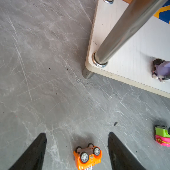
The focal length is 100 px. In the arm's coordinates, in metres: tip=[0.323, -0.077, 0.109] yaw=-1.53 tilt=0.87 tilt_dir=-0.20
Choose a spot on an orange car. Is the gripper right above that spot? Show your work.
Orange car: at (87, 157)
Where the gripper would land: (61, 130)
Gap right in the image ≈ 0.038 m
Gap up in the image ≈ -0.034 m
Image right, in the arm's axes = (cos(yaw), sin(yaw)) = (cos(-1.53), sin(-1.53)) = (0.041, -0.999)
Image up, in the arm's axes = (-sin(yaw), cos(yaw)) = (0.999, 0.041)
Move = gap right × image right + gap up × image up = 0.038 × (0.041, -0.999) + (-0.034) × (0.999, 0.041) = (-0.032, -0.039) m
Goal = tip + move = (0.323, -0.077) + (-0.032, -0.039) = (0.291, -0.116) m
Length of the move = √((-0.032)² + (-0.039)²) = 0.050 m
Lined up (within 0.02 m)? 0.050 ≥ 0.02, so no
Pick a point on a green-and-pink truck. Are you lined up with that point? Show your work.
Green-and-pink truck: at (167, 135)
Where the gripper would land: (61, 130)
Gap right in the image ≈ 0.222 m
Gap up in the image ≈ -0.012 m
Image right, in the arm's axes = (cos(yaw), sin(yaw)) = (cos(-1.53), sin(-1.53)) = (0.041, -0.999)
Image up, in the arm's axes = (-sin(yaw), cos(yaw)) = (0.999, 0.041)
Move = gap right × image right + gap up × image up = 0.222 × (0.041, -0.999) + (-0.012) × (0.999, 0.041) = (-0.003, -0.222) m
Goal = tip + move = (0.323, -0.077) + (-0.003, -0.222) = (0.320, -0.299) m
Length of the move = √((-0.003)² + (-0.222)²) = 0.222 m
Lined up (within 0.02 m)? 0.222 ≥ 0.02, so no
